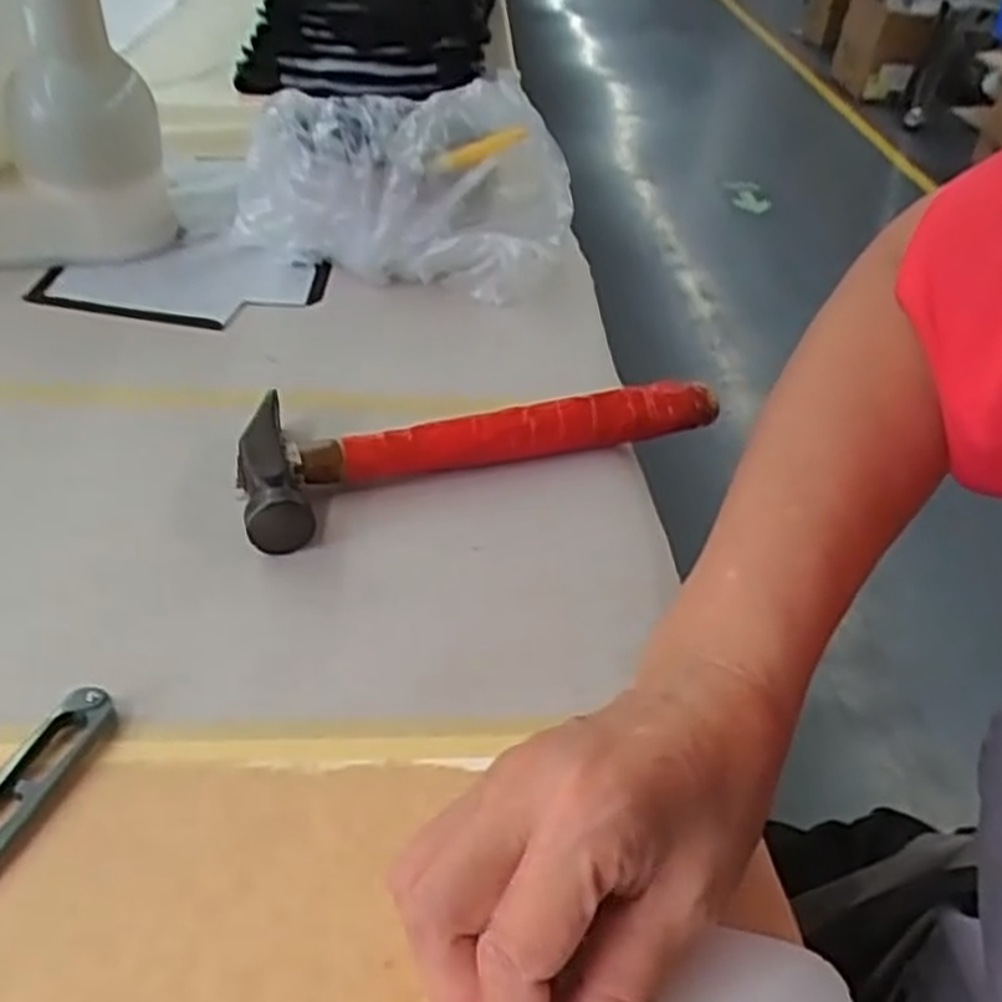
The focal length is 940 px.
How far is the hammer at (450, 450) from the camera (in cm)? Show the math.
Edge pixels: (243, 528), (704, 384)
Actual size across the view ≈ 24.3 cm
Apparent size = √((704 − 243)² + (528 − 384)²) = 483 px
Depth = focal length × actual size ÷ apparent size = 940 × 24.3 ÷ 483 = 47.3 cm
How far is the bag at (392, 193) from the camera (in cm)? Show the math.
Edge pixels: (237, 195), (571, 195)
Actual size across the view ≈ 21.8 cm
Apparent size = 571 − 237 = 334 px
Depth = focal length × actual size ÷ apparent size = 940 × 21.8 ÷ 334 = 61.4 cm
